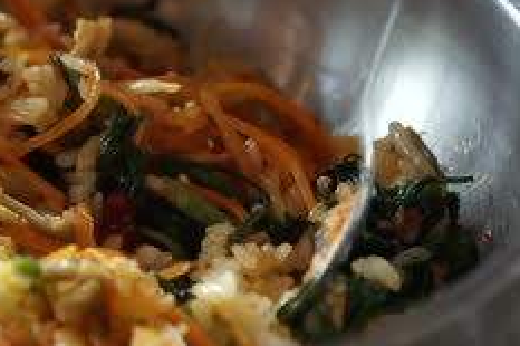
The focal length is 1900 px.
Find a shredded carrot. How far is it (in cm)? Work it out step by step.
Location: (286, 112)
Endpoints: (233, 81), (331, 148)
Size in pixels = √((331 − 233)² + (148 − 81)²) = 119 px
Physical size ≈ 3.2 cm
Distance = focal length × physical size / size in pixels = 1900 × 3.2 / 119 = 51.1 cm
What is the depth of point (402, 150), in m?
0.491
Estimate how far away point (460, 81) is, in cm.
49.2
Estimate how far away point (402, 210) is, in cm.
47.3
